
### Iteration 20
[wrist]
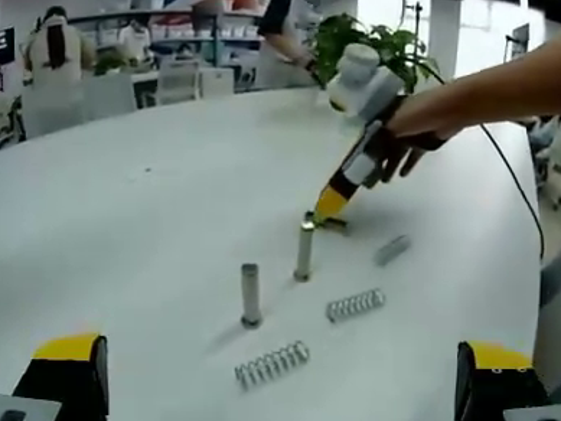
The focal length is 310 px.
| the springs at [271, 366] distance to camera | 19.4cm. |
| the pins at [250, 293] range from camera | 21.2cm. |

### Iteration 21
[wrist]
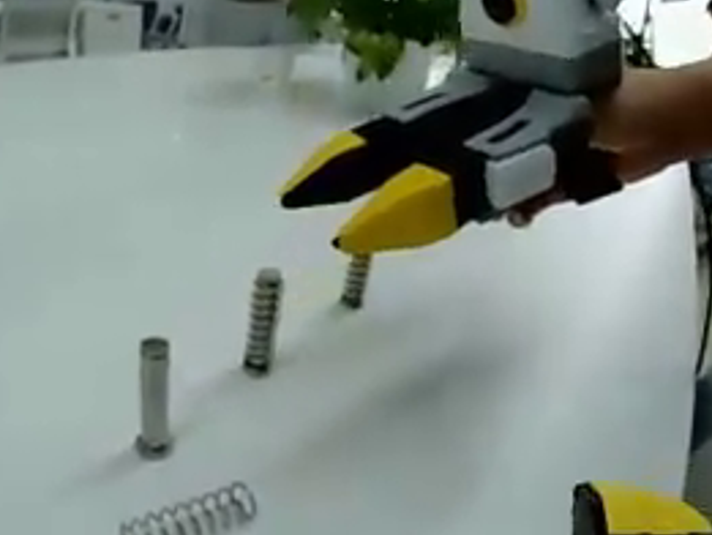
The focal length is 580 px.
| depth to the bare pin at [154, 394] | 21.5cm. |
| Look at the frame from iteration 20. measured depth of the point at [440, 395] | 16.5cm. |
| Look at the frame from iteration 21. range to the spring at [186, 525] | 20.2cm. |
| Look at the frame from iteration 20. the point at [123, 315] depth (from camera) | 22.8cm. |
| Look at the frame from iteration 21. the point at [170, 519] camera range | 20.1cm. |
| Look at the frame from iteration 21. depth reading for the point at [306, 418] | 27.2cm. |
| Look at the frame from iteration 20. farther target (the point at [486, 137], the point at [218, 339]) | The point at [486, 137]. |
